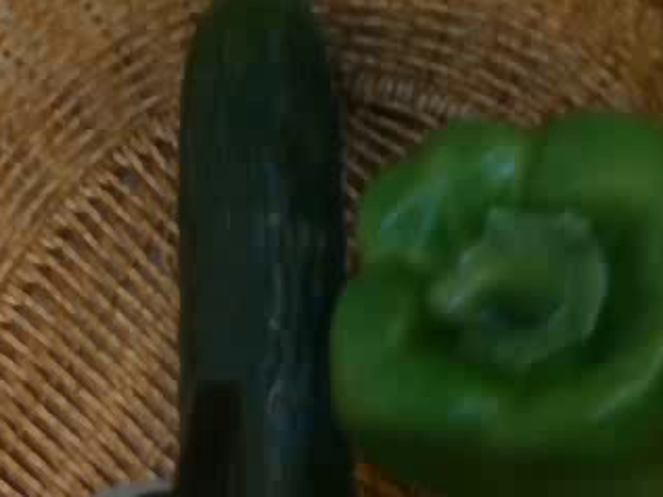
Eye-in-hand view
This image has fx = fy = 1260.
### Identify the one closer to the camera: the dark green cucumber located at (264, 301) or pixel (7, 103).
The dark green cucumber located at (264, 301).

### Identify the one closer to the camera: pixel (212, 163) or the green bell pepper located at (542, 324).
The green bell pepper located at (542, 324).

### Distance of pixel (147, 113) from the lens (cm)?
32.6 centimeters.

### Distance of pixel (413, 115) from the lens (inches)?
12.0 inches.

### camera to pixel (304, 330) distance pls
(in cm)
26.8 centimeters.

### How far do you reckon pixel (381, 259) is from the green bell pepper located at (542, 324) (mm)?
37 millimeters.

